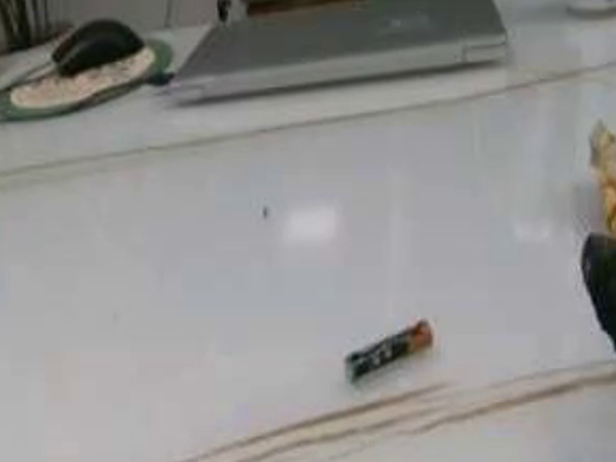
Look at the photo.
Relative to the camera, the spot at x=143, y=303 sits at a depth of 40.5 cm.
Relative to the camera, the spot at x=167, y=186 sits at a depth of 52.4 cm.
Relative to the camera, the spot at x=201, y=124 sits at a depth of 61.5 cm.
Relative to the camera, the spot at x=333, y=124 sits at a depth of 56.9 cm.
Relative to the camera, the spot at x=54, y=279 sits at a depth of 44.0 cm.
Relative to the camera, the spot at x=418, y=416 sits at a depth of 31.1 cm.
